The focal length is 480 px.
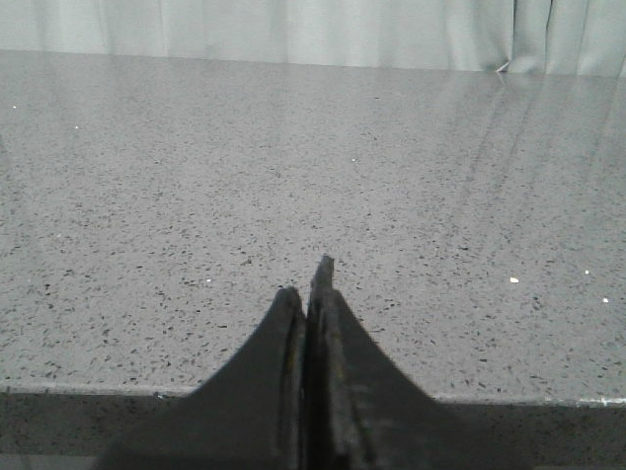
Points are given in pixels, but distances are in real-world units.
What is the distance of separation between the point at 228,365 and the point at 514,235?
0.262 m

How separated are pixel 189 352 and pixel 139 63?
1.969 ft

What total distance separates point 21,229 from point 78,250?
47mm

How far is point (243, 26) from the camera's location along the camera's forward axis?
0.711 meters

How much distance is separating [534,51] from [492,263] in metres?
0.596

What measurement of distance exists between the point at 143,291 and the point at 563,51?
0.747m

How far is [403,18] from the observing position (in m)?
0.711

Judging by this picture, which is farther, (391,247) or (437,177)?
(437,177)

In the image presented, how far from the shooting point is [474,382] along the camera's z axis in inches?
7.79

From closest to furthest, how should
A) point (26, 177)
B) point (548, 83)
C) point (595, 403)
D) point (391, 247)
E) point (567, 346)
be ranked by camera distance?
1. point (595, 403)
2. point (567, 346)
3. point (391, 247)
4. point (26, 177)
5. point (548, 83)

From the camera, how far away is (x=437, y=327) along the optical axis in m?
0.225

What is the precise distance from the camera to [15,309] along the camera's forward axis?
0.737 feet

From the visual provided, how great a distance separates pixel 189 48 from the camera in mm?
727

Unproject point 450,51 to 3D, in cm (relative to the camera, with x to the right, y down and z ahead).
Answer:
(21.2, -28.2, 73.8)

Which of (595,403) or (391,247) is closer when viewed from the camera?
(595,403)

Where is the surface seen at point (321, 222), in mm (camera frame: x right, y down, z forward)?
(5, -8, 307)

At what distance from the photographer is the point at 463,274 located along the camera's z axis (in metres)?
0.262

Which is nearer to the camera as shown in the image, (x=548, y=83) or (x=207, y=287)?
(x=207, y=287)

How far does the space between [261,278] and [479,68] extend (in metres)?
0.641

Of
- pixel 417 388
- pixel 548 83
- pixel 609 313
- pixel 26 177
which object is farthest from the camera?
pixel 548 83

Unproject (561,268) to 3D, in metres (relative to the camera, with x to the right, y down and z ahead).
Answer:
(0.139, 0.018, 0.273)

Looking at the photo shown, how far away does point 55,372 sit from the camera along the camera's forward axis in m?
0.194

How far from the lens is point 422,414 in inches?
2.67
